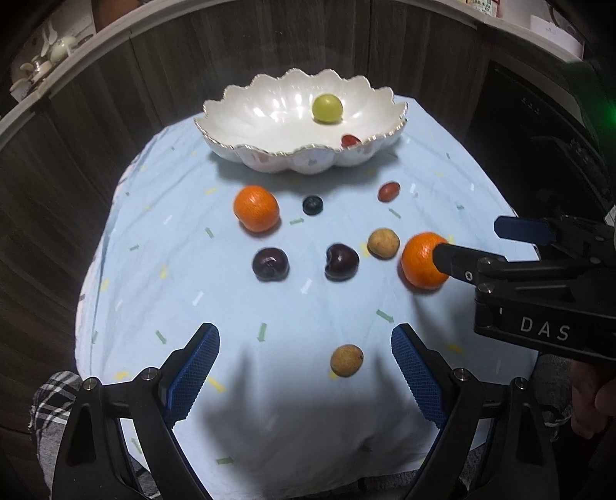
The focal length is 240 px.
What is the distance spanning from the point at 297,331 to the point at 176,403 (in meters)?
0.120

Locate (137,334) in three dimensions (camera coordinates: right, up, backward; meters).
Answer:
(-0.156, -0.068, -0.173)

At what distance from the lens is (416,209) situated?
233 millimetres

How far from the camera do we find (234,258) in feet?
0.696

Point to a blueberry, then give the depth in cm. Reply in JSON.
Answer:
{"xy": [312, 205], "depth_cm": 23.1}

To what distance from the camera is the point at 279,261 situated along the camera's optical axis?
0.620ft

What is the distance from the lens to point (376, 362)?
0.522 ft

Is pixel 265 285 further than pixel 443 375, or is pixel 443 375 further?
pixel 265 285

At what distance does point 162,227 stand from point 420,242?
26.5 centimetres

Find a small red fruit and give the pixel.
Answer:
(349, 140)

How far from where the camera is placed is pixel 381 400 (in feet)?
0.470

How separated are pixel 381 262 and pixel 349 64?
22.88 inches

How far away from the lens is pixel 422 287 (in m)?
0.172

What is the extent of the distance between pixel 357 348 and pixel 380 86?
0.689 metres

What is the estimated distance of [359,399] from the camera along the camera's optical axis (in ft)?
0.477

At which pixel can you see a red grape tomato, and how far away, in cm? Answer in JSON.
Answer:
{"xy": [388, 191], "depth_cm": 23.5}

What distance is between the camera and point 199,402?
0.146m

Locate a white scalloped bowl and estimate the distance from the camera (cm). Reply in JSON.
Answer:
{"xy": [239, 115], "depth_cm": 31.7}

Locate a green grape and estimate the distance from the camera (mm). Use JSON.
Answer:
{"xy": [327, 109], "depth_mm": 297}

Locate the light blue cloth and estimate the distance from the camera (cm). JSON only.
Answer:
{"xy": [154, 269], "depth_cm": 20.7}

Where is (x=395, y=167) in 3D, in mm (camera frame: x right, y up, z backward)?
(116, 120, -269)

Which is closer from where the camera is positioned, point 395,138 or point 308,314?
point 308,314
